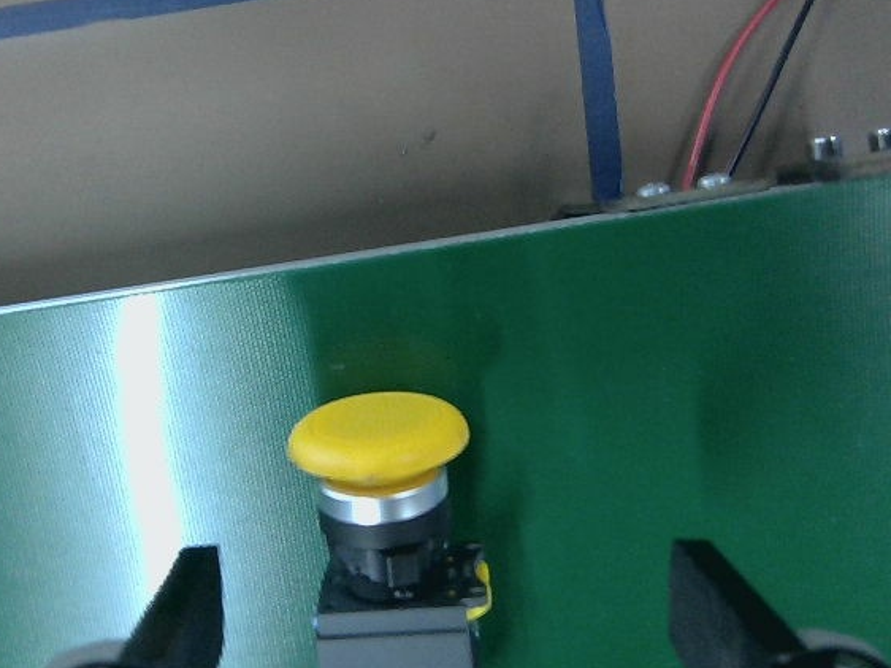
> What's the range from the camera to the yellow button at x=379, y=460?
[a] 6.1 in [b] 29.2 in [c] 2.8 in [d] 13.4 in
[a] 6.1 in
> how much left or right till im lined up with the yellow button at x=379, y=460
0.5 in left
